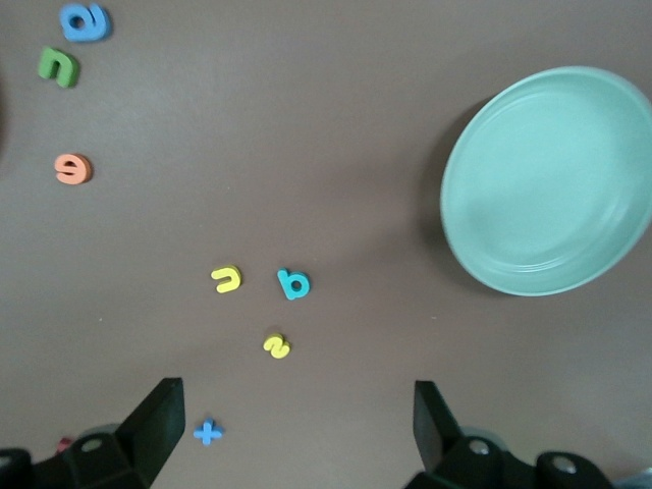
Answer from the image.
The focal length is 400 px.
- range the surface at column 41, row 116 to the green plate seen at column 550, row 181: 450 millimeters.
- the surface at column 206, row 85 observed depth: 326 millimeters.
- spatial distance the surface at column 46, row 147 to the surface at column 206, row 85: 148 millimeters.
